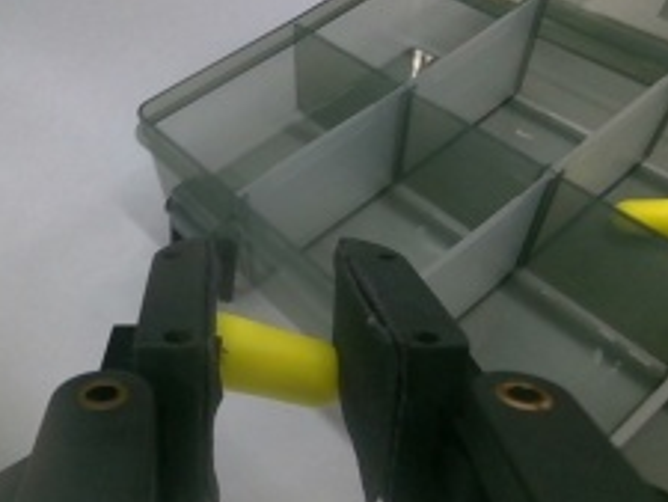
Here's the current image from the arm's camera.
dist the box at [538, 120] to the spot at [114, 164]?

6.0 inches

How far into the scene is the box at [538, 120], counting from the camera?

9.6 inches

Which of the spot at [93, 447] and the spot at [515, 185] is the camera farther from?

the spot at [515, 185]

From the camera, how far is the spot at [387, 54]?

10.3 inches

